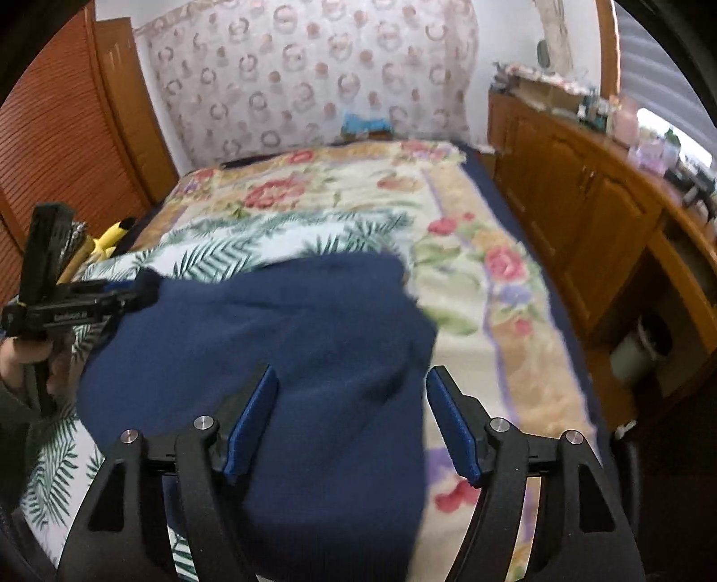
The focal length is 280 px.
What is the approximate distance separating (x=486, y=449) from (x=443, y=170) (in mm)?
1057

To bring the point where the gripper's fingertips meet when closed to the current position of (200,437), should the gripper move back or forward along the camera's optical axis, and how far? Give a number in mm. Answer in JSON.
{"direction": "back", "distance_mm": 68}

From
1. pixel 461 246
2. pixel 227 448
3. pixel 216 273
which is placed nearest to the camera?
pixel 227 448

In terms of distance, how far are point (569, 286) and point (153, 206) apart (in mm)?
2080

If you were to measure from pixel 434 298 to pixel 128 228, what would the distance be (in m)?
0.989

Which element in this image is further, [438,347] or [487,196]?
[487,196]

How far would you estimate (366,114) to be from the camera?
158.1cm

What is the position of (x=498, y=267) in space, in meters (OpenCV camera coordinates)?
(0.336, -0.069, 0.566)

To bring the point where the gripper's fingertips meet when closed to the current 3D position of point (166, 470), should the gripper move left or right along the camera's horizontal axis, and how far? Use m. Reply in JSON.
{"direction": "left", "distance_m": 0.055}

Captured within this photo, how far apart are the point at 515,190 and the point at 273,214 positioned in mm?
1441

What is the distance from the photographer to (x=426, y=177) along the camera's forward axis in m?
0.897

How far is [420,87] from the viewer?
138.4 centimetres

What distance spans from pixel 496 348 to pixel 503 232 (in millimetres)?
380

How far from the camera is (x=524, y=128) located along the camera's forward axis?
1.076 metres

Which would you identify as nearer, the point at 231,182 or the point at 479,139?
the point at 231,182

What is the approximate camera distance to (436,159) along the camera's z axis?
100.1cm

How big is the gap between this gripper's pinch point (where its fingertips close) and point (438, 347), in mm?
355

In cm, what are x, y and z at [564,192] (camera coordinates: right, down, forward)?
(94.3, -46.3, 88.2)

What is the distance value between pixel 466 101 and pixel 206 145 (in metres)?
1.962

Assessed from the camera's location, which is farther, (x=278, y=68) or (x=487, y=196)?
(x=278, y=68)

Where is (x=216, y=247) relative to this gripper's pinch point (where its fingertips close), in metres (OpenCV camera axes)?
(-0.153, -0.093, 0.153)

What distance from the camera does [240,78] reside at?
1.350 meters

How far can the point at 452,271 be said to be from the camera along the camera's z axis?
22.45 inches

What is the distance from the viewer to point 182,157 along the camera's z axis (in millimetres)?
1773

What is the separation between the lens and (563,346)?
0.411m

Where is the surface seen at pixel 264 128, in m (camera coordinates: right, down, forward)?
(-0.631, -1.222, 1.663)

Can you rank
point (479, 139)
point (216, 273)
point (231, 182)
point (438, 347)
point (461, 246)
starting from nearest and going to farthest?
point (216, 273)
point (438, 347)
point (461, 246)
point (231, 182)
point (479, 139)
